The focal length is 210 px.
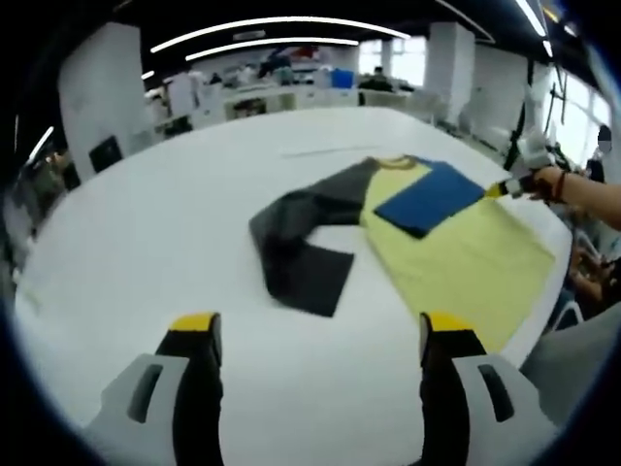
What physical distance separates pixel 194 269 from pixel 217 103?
2163 millimetres

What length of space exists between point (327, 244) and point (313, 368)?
0.510 feet

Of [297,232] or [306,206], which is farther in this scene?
[306,206]

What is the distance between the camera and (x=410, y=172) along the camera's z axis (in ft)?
1.341

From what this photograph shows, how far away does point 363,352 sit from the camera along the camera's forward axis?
165mm

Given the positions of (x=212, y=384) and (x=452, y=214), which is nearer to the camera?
(x=212, y=384)

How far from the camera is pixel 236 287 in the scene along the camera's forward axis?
21.9 centimetres

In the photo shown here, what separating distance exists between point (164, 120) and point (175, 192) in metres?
2.134

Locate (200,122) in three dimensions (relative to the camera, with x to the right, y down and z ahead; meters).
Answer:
(-1.242, -1.110, 1.717)

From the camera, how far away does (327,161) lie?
0.453 meters

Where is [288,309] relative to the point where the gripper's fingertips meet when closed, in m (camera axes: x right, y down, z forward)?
(-0.028, 0.034, 0.077)

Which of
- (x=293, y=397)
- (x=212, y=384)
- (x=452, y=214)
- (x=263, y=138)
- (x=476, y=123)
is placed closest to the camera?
(x=212, y=384)

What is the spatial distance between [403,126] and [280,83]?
5.422 m

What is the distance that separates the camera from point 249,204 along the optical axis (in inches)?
13.23

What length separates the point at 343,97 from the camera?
209.9 centimetres

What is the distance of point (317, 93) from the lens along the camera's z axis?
1.986 meters

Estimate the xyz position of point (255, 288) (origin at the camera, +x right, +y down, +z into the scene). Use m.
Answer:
(-0.070, 0.069, 0.219)

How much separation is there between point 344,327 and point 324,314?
0.083 feet

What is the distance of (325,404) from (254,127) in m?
0.835

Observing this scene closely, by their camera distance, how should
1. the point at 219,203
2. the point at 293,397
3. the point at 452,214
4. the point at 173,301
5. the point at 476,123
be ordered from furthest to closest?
the point at 476,123, the point at 219,203, the point at 452,214, the point at 173,301, the point at 293,397

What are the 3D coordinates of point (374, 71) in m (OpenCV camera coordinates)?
(1.299, -3.616, 3.631)

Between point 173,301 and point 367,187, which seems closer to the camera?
point 173,301

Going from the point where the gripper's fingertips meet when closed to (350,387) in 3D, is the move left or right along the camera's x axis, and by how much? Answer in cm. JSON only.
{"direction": "right", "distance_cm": 3.1}

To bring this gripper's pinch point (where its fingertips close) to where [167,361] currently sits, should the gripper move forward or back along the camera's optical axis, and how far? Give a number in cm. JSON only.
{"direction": "back", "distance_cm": 7.2}

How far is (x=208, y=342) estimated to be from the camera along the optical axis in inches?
2.81

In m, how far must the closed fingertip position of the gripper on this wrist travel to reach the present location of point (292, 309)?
0.087

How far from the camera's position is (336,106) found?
2.134m
